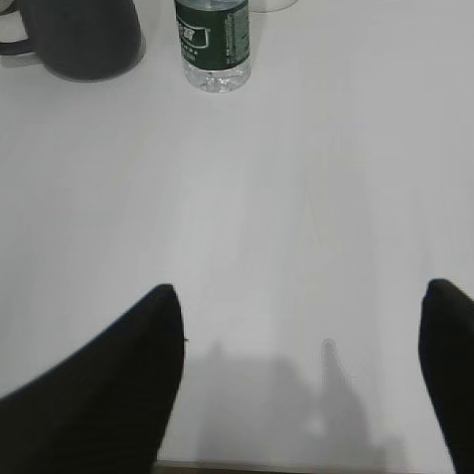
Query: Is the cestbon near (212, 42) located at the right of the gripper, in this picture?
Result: no
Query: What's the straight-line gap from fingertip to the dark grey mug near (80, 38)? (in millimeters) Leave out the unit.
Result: 346
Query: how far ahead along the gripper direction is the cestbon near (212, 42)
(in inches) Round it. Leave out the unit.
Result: 12
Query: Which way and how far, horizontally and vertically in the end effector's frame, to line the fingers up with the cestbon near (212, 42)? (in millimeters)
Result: left: 64, up: 41
